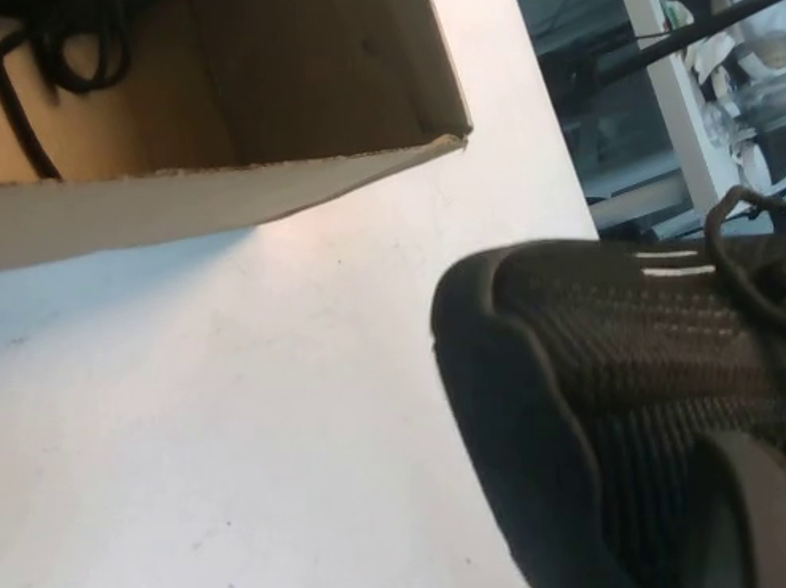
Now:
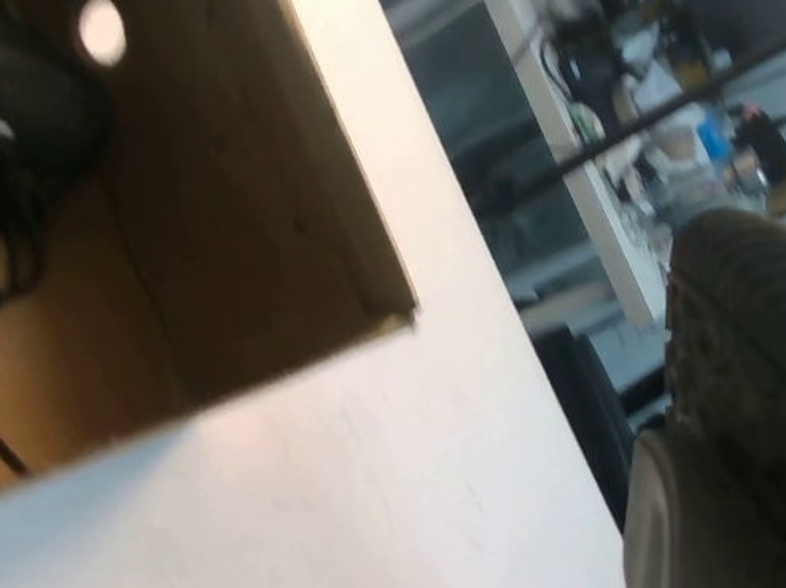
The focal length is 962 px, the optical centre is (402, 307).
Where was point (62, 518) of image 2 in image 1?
[136, 292]
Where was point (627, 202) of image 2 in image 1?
[712, 102]
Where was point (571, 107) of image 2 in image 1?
[666, 2]
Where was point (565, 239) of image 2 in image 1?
[648, 146]
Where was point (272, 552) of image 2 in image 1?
[321, 359]
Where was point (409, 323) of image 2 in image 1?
[461, 142]
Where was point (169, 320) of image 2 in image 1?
[241, 135]
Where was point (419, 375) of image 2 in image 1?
[475, 232]
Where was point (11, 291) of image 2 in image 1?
[100, 82]
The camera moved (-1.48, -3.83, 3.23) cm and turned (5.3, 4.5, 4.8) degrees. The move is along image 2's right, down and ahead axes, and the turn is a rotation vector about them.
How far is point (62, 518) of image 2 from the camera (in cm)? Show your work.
In image 1: (136, 292)
Lens distortion: small
With the camera's turn undone = (136, 292) rotated by (-5.3, -4.5, -4.8) degrees = (55, 408)
Disparity in y = 408 − 518 = -110 px
Pixels from centre = 408 − 307 = 101 px
Depth = (focal length × move down − pixels from centre × move ahead) / disparity = (962 × (-3.83) − 101 × 3.23) / (-110) = (-3684.46 − 326.23) / (-110) = -4010.69 / (-110) = 36.5 cm
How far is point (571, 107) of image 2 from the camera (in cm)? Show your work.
In image 1: (666, 2)
Lens distortion: small
With the camera's turn undone = (666, 2) rotated by (-5.3, -4.5, -4.8) degrees = (559, 85)
Disparity in y = 85 − 107 = -22 px
Pixels from centre = 85 − 307 = -222 px
Depth = (focal length × move down − pixels from centre × move ahead) / disparity = (962 × (-3.83) − (-222) × 3.23) / (-22) = (-3684.46 − (-717.06)) / (-22) = -2967.4 / (-22) = 134.9 cm
